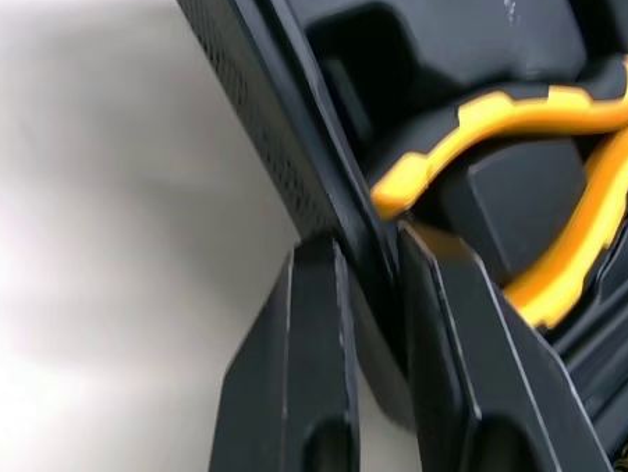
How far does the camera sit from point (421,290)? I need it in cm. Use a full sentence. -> The camera sees point (421,290) at a depth of 7.3 centimeters.
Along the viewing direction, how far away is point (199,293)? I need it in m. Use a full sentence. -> The camera is separated from point (199,293) by 0.137 meters.
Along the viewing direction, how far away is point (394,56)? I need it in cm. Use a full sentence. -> Point (394,56) has a depth from the camera of 10.6 centimeters.
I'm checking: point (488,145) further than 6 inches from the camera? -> no
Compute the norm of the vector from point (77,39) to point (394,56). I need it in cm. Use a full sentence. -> The vector from point (77,39) to point (394,56) has a length of 11.0 centimeters.
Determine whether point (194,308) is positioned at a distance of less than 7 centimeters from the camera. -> no
